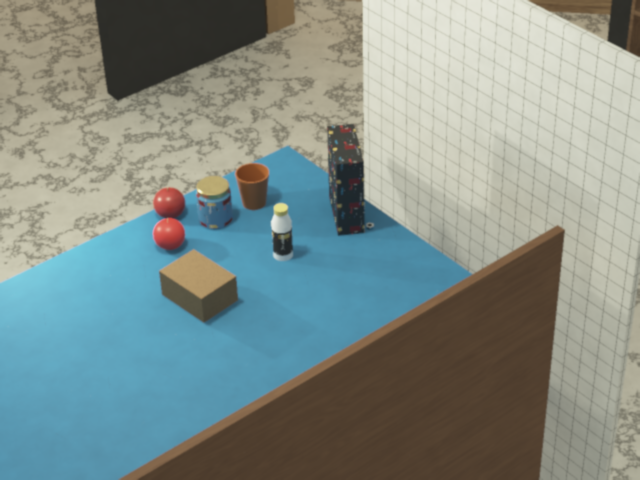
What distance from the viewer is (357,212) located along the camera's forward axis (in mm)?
3188

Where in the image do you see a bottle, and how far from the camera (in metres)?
(282, 233), 3.110 metres

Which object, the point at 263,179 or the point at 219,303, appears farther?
the point at 263,179

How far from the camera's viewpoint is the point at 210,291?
2978 mm

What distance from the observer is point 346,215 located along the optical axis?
10.464 feet

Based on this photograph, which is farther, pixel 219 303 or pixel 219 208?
pixel 219 208

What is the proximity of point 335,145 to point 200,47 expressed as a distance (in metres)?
2.494

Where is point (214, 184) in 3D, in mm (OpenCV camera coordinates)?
(-239, -126, 3220)

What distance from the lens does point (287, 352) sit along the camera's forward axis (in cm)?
292.6

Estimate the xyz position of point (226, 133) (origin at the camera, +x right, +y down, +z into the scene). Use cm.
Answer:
(-34.2, -39.0, 521.2)

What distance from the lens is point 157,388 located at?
2853 millimetres

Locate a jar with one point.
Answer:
(214,202)

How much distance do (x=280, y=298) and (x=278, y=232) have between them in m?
0.151

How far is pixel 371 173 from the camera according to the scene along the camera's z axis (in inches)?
147.44

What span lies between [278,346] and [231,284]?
0.585 ft

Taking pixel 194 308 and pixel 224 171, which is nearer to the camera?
pixel 194 308

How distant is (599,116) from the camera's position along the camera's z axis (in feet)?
9.697

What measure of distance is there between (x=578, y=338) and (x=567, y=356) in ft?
0.265

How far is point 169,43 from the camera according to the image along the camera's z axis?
213.62 inches
